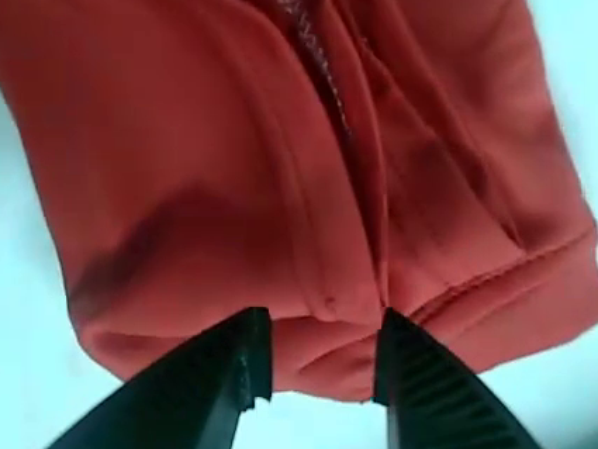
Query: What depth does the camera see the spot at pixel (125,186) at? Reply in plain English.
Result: The spot at pixel (125,186) appears at a camera distance of 6.3 in.
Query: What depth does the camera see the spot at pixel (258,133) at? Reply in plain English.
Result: The spot at pixel (258,133) appears at a camera distance of 5.9 in.
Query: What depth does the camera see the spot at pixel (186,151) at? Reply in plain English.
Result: The spot at pixel (186,151) appears at a camera distance of 6.1 in.
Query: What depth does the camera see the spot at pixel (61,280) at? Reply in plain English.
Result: The spot at pixel (61,280) appears at a camera distance of 7.0 in.
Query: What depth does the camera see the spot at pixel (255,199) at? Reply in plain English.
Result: The spot at pixel (255,199) appears at a camera distance of 6.1 in.
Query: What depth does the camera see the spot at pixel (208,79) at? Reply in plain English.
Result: The spot at pixel (208,79) appears at a camera distance of 5.9 in.
